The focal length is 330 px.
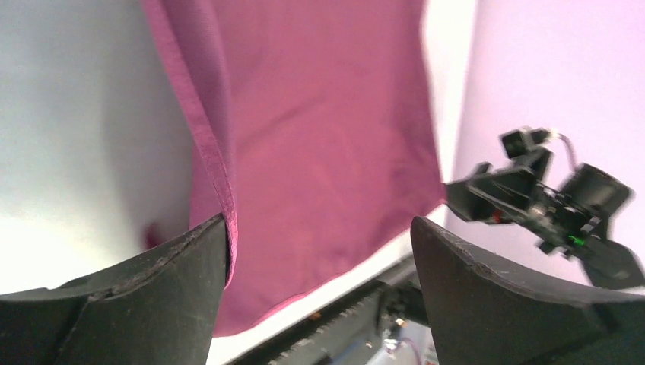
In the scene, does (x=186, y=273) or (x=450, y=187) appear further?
(x=450, y=187)

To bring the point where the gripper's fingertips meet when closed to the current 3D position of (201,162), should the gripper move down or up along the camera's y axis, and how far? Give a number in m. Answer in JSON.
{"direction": "up", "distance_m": 0.032}

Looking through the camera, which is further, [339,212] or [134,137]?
[339,212]

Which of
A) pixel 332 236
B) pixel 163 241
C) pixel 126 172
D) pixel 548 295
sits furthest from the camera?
pixel 332 236

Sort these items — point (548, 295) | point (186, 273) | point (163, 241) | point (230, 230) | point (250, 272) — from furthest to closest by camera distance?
point (250, 272), point (163, 241), point (230, 230), point (186, 273), point (548, 295)

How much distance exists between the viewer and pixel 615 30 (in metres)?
0.665

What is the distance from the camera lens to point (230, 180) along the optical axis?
0.781ft

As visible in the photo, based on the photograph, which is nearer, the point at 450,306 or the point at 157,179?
the point at 450,306

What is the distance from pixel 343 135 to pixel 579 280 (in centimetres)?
69.0

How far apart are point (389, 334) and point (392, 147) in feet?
1.094

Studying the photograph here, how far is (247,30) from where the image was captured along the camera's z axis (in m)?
0.234

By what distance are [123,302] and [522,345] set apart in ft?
0.274

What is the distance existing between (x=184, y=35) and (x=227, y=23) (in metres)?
0.038

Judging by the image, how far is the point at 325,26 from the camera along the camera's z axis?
1.012 feet

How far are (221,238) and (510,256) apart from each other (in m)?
0.826

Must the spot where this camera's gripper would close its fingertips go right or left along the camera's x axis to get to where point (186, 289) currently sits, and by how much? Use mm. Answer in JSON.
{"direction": "left", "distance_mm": 41}

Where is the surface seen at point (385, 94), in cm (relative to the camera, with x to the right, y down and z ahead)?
(8.1, -11.9, 43.5)

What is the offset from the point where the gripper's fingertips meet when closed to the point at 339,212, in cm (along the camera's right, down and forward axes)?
(2.0, 1.5, 23.3)

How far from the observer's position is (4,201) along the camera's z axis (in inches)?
5.57

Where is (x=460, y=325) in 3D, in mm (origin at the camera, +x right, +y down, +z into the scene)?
(40, 42, 96)

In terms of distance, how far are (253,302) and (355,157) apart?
0.200 m

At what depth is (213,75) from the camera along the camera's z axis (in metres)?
0.213

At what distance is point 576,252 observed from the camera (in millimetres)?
428

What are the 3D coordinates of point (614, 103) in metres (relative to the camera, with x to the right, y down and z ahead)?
(0.600, -0.166, 0.668)

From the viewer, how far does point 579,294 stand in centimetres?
6.1

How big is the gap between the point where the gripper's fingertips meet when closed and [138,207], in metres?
0.114

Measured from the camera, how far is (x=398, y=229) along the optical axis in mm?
550
